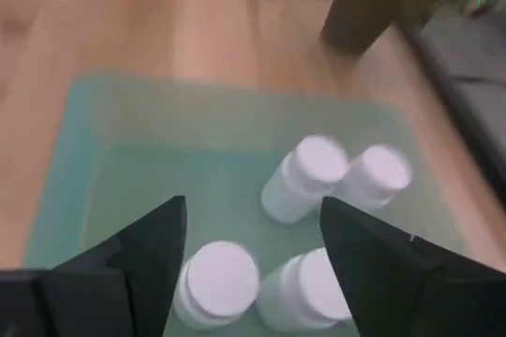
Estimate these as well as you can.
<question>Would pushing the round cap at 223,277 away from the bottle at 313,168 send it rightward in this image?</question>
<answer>no</answer>
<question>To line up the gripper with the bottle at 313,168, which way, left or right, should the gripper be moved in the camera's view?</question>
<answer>right</answer>
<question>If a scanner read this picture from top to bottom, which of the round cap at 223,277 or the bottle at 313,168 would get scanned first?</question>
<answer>the bottle</answer>
